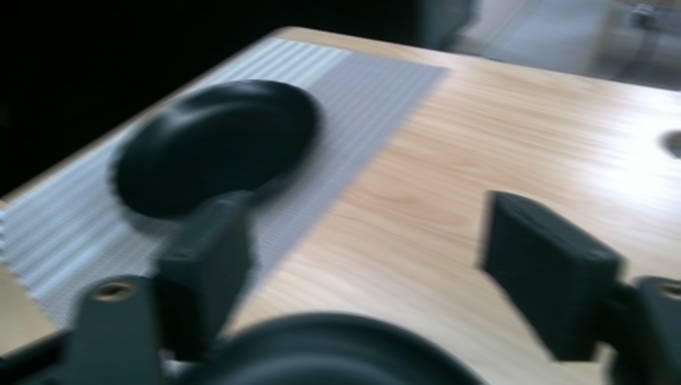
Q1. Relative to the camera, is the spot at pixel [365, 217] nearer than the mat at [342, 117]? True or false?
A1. true

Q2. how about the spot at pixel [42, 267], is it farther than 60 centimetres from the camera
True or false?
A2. false

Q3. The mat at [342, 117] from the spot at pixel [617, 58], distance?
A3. Estimated: 175.2 centimetres.

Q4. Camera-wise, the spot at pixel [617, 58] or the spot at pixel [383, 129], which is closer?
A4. The spot at pixel [383, 129] is nearer the lens.

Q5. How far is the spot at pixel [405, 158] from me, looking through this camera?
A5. Roughly 32.8 centimetres.

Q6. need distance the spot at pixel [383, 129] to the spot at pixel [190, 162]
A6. Roughly 20.4 centimetres.

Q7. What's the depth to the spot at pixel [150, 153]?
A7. Roughly 37.1 centimetres.

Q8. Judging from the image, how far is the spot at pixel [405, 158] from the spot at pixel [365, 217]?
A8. 7.8 centimetres or so.

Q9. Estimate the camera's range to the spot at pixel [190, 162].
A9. Somewhere near 36.4 centimetres.

